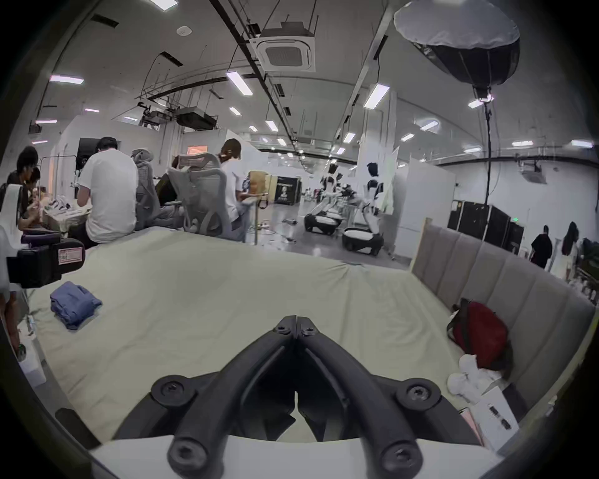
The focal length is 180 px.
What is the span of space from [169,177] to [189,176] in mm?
239

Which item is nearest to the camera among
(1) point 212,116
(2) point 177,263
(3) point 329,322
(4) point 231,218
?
(3) point 329,322

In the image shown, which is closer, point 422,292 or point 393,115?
point 422,292

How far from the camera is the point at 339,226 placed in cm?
407.0

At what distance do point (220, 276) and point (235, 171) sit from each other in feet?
3.302

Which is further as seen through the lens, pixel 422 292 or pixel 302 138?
pixel 302 138

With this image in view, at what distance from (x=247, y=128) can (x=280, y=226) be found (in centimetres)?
613.0

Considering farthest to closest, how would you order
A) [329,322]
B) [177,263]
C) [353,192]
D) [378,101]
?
[378,101]
[353,192]
[177,263]
[329,322]

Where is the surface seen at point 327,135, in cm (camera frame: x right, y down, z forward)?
(129.6, -485.9, 730.7)

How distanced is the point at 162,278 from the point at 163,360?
0.396 meters

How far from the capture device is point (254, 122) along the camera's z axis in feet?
22.174

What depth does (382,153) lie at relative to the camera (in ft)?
16.225

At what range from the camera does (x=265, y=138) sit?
7.323 metres

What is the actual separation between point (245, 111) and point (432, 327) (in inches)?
351.39

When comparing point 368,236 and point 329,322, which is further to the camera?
point 368,236

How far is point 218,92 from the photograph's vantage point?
5355 mm

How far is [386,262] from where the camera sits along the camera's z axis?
2614mm

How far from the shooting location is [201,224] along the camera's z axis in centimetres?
116.6

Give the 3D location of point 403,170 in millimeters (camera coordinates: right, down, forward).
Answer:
(1943, -1301, 2807)

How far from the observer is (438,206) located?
2.440m

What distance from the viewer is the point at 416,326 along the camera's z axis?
1.670 feet

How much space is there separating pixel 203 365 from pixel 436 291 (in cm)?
102.7

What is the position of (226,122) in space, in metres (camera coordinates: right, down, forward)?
(-3.336, -5.337, 6.518)
